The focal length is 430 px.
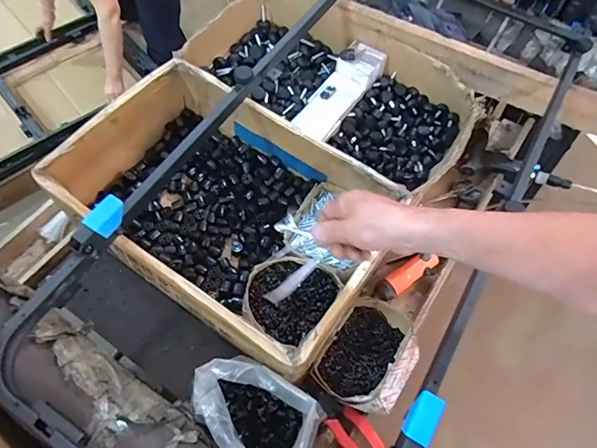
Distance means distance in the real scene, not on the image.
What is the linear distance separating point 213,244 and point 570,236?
1.939 feet

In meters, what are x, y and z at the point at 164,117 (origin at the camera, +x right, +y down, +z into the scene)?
(-0.272, -0.217, 0.882)

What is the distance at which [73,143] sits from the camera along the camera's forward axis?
71.9 cm

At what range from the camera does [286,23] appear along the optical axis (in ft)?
3.479

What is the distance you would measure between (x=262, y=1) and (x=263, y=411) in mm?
892

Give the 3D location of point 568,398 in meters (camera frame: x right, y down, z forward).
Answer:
(0.992, 0.640, 1.592)

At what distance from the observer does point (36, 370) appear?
545mm

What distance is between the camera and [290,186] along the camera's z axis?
2.833ft

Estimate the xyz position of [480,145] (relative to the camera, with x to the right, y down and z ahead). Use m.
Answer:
(0.429, -0.184, 1.020)

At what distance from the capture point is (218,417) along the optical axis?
0.568m

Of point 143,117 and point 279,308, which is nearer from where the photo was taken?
point 279,308

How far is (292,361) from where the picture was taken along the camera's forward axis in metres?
0.578

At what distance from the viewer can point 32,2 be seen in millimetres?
1941

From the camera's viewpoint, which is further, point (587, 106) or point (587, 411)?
point (587, 411)

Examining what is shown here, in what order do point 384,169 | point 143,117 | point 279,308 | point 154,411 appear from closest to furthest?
point 154,411 < point 279,308 < point 143,117 < point 384,169

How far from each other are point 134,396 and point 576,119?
1.002 meters

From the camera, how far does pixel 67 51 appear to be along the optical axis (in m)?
1.799

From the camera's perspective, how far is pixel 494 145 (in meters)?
1.067

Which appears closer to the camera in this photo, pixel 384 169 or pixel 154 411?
pixel 154 411

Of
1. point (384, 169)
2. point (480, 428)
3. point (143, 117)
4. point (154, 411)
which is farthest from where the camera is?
point (480, 428)

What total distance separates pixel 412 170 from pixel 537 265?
51.1 centimetres

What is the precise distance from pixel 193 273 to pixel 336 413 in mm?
348

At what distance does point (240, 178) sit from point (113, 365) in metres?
0.417
